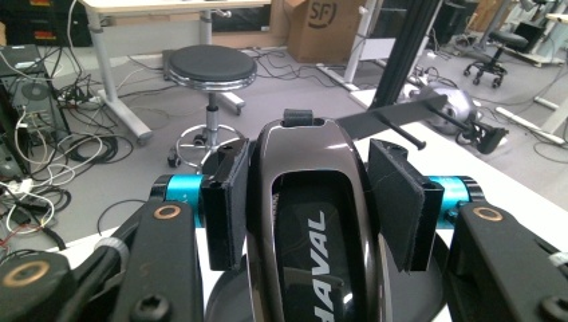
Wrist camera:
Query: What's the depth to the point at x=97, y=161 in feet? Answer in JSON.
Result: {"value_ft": 4.2}
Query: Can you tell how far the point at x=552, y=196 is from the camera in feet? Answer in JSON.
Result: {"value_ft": 5.8}
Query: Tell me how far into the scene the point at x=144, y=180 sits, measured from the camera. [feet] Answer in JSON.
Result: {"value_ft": 4.1}
